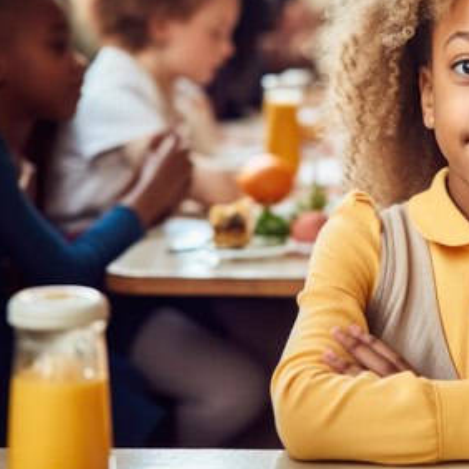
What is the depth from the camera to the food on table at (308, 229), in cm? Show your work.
Edge pixels: (292, 222), (325, 222)
Physical size across the view ≈ 6.1 cm
Apparent size = 325 − 292 = 33 px
Focal length ≈ 1310 px
Depth = focal length × physical size ÷ apparent size = 1310 × 6.1 ÷ 33 = 242.2 cm
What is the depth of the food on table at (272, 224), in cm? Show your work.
Edge pixels: (257, 220), (290, 231)
Physical size across the view ≈ 6.5 cm
Apparent size = √((290 − 257)² + (231 − 220)²) = 35 px
Depth = focal length × physical size ÷ apparent size = 1310 × 6.5 ÷ 35 = 243.3 cm
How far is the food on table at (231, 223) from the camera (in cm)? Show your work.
Edge pixels: (238, 199), (238, 249)
Physical size across the view ≈ 9.1 cm
Apparent size = 249 − 199 = 50 px
Depth = focal length × physical size ÷ apparent size = 1310 × 9.1 ÷ 50 = 238.4 cm
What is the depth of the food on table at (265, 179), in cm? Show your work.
Edge pixels: (247, 160), (285, 198)
Physical size across the view ≈ 11.5 cm
Apparent size = √((285 − 247)² + (198 − 160)²) = 54 px
Depth = focal length × physical size ÷ apparent size = 1310 × 11.5 ÷ 54 = 279.0 cm
